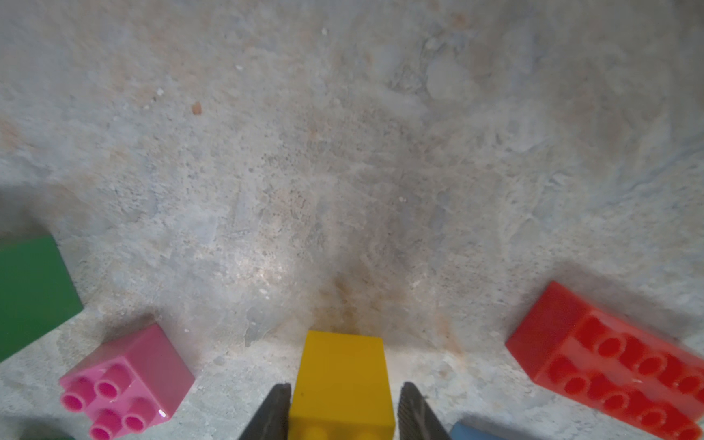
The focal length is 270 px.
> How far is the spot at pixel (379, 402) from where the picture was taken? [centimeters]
7.8 cm
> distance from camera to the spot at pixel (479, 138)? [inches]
3.7 in
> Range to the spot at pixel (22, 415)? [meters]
0.128 m
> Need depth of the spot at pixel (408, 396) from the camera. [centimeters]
8.3 cm
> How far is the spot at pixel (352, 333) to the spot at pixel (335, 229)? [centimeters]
4.3 cm
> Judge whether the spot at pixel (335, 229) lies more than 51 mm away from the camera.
yep
